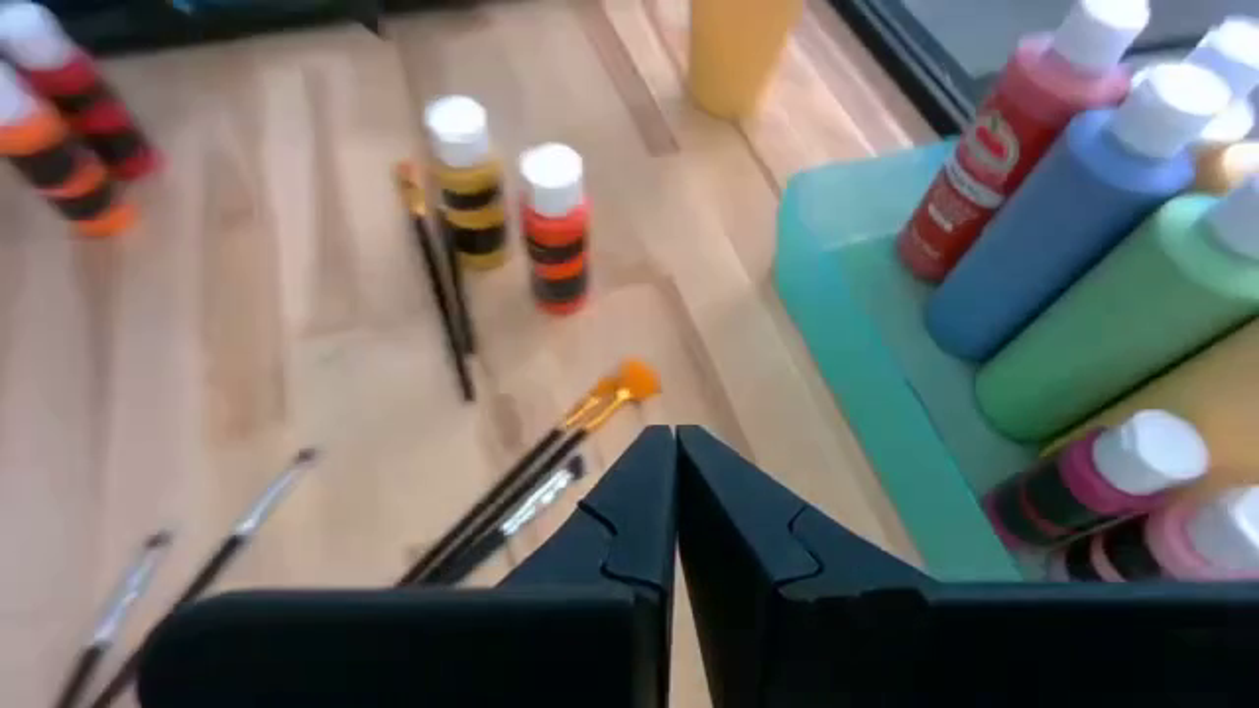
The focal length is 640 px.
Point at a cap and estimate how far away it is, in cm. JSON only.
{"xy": [1151, 459], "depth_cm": 22.5}
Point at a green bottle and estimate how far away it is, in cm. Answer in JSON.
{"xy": [1165, 295], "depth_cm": 23.1}
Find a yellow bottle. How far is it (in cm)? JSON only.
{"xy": [1204, 392], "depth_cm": 22.7}
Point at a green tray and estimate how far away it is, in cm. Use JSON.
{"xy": [901, 386], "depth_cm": 27.5}
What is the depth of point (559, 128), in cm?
43.2
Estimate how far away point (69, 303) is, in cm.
34.7
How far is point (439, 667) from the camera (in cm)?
3.3
